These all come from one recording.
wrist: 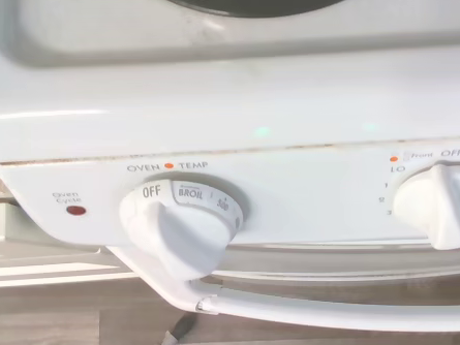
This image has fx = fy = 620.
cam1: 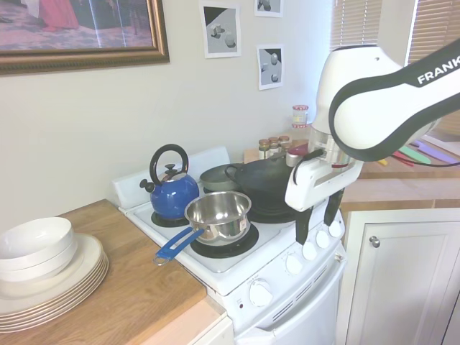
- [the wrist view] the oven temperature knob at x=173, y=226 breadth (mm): 55
